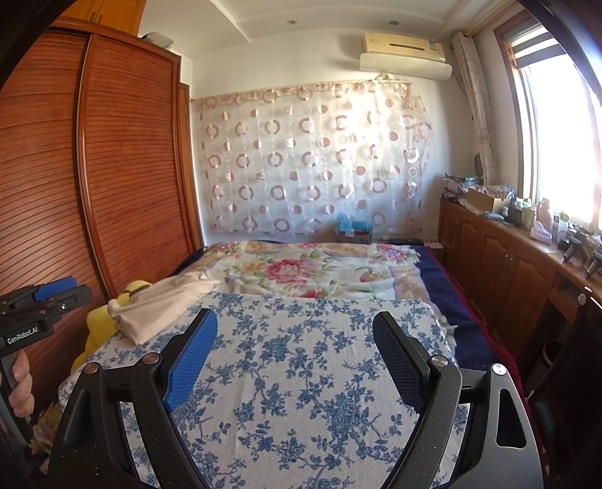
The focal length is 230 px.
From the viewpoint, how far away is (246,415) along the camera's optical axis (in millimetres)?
247

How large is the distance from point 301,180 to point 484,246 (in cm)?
163.0

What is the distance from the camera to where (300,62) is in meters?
1.647

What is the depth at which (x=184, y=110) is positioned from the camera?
1839 mm

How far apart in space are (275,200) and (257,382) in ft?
6.499

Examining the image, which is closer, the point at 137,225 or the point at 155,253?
the point at 137,225

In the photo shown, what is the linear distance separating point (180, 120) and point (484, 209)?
2.135m

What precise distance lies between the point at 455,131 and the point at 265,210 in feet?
6.740

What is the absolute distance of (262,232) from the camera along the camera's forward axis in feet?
7.546

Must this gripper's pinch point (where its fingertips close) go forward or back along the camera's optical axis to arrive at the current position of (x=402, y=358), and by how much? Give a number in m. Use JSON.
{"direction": "back", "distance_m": 0.051}

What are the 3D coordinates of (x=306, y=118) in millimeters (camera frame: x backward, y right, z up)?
(-1844, 98, 1174)

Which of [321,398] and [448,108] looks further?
[448,108]

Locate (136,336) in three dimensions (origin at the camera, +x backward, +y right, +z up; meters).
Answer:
(-0.367, -0.323, -0.178)

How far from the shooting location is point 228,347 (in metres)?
0.376

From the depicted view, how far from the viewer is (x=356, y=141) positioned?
1.852 meters

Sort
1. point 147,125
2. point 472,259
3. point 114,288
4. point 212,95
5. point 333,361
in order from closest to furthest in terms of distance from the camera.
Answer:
point 333,361
point 114,288
point 147,125
point 472,259
point 212,95

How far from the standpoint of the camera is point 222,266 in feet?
4.265

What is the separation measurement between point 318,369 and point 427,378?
29.3 cm

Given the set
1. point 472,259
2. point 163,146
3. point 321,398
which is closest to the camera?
point 321,398

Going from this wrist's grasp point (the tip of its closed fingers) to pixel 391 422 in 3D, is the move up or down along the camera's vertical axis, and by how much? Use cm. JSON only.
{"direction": "down", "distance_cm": 18.6}

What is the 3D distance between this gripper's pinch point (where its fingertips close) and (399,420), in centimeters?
24.5

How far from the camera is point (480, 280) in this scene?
1.232 meters

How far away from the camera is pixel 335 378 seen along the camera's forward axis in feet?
0.999

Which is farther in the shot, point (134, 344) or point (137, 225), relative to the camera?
point (137, 225)

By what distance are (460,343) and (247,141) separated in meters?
2.187

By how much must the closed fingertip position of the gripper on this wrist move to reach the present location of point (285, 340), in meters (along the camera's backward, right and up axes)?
(-0.260, -0.018, -0.125)

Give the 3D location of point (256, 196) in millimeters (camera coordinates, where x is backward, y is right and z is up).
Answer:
(-2183, -377, 510)
